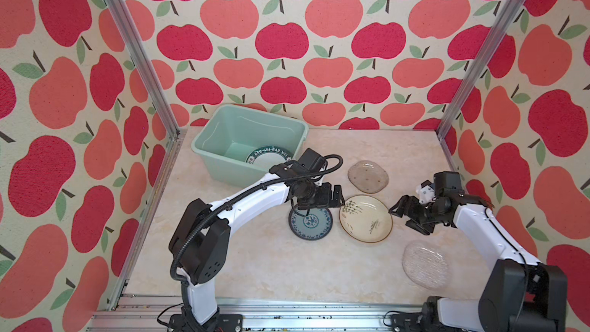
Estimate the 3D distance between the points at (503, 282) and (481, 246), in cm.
10.6
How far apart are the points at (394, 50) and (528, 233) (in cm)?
70.7
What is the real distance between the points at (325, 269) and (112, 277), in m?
0.654
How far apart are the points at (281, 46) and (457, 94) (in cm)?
71.3
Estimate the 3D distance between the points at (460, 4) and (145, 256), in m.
1.270
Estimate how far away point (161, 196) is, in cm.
103.9
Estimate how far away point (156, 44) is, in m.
0.968
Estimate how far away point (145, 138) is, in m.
1.050
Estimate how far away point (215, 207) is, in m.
0.511
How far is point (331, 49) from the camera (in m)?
1.003
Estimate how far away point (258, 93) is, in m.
1.135
